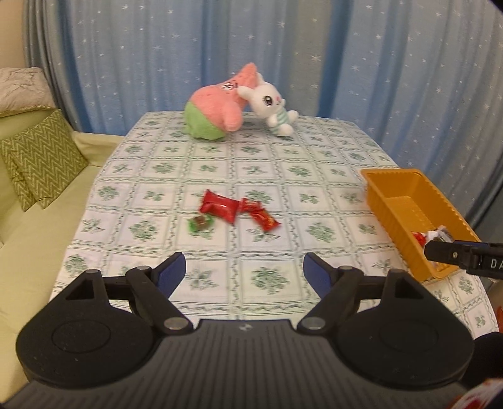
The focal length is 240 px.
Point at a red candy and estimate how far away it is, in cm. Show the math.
Position in the image: (220, 206)
Edges: (202, 200), (236, 213)
Span in pixels = sqrt((236 - 202)**2 + (213 - 200)**2) = 36 px
Real span ~ 6.1 cm
Depth = focal length * real span / span in pixels = 240 * 6.1 / 36 = 40.7 cm
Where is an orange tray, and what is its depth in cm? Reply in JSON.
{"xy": [404, 200], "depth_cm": 47.9}
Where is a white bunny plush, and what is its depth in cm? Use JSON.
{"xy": [264, 100], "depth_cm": 57.4}
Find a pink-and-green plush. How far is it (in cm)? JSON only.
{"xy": [213, 109], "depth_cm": 53.9}
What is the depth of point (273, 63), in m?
0.80
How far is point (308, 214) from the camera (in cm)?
42.7
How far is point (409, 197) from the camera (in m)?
0.49
